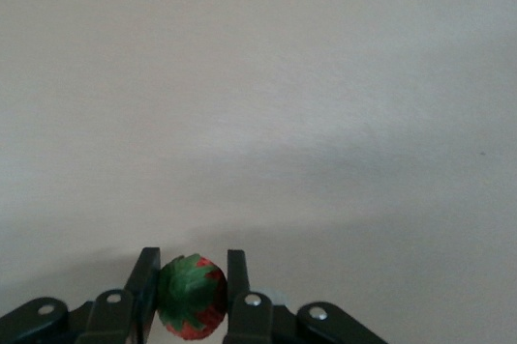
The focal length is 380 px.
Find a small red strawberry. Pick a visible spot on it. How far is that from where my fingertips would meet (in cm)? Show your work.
Where the fingertips would meet: at (192, 284), depth ≈ 16.4 cm
Small red strawberry: at (191, 296), depth ≈ 13.8 cm
Ahead = object depth − fingertip depth = 13.8 − 16.4 = -2.6 cm
Right of the fingertips ≈ 0.1 cm
Down from the fingertips ≈ -0.6 cm
Straight-line distance = √(ahead² + right² + down²) = √((-2.6)² + 0.1² + (-0.6)²) = 2.7 cm
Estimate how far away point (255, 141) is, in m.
0.233
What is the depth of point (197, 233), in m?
0.220
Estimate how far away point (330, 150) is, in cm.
24.3
